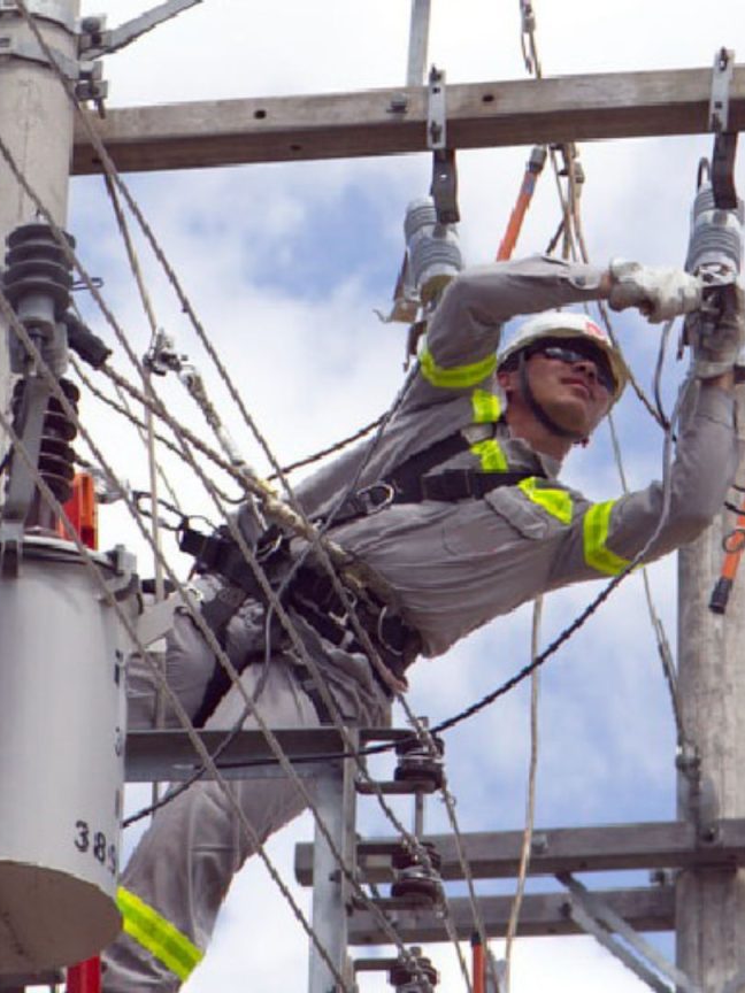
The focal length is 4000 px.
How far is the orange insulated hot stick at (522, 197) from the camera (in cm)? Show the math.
Edge pixels: (542, 146), (500, 261)
True size ≈ 37.1 cm
Apparent size = √((542 − 500)² + (261 − 146)²) = 122 px
Depth = focal length × true size ÷ apparent size = 4000 × 37.1 ÷ 122 = 1216.4 cm
